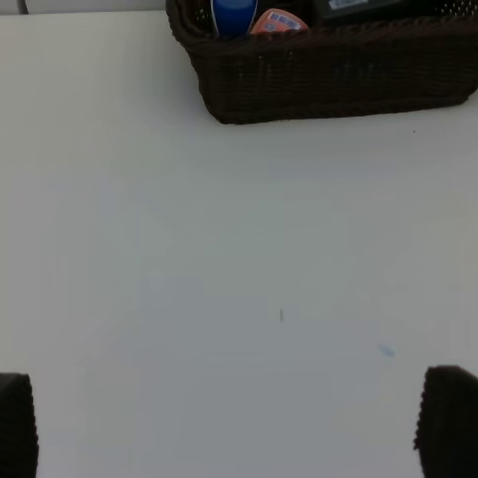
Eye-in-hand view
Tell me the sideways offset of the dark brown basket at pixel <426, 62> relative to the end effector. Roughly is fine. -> Right by 16 centimetres.
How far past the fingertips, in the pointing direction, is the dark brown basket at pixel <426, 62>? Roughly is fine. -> About 37 centimetres.
